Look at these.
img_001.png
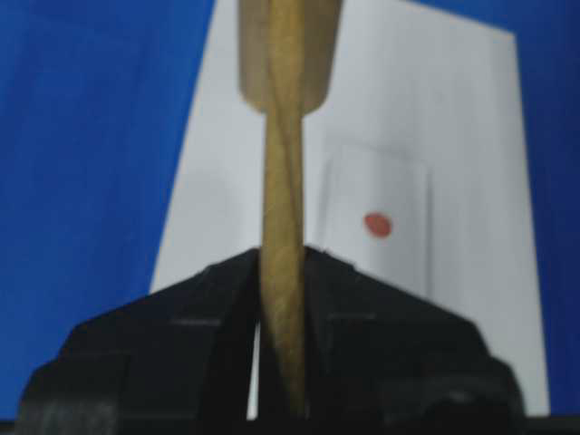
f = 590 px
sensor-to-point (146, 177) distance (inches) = 12
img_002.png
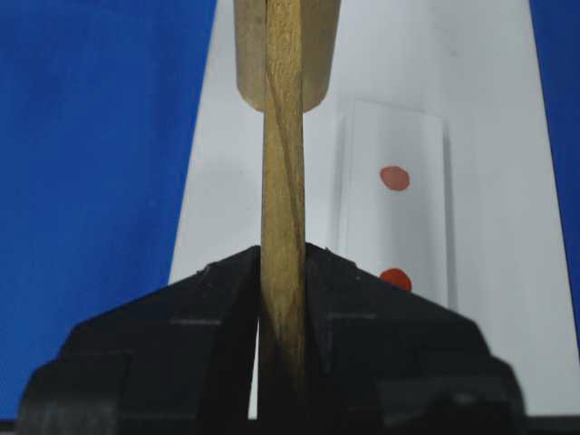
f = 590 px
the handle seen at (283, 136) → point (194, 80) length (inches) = 9
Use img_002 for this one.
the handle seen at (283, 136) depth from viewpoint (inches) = 5
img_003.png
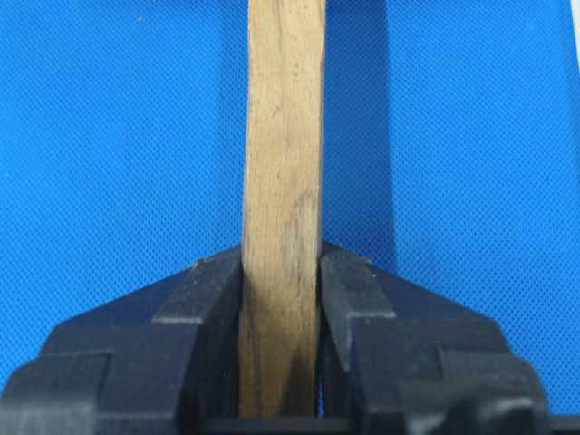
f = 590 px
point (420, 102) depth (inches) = 7
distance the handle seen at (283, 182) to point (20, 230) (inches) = 3
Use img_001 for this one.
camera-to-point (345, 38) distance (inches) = 16
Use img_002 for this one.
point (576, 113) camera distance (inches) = 15
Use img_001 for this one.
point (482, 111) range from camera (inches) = 15
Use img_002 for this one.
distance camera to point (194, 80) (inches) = 13
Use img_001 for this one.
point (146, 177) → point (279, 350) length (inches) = 8
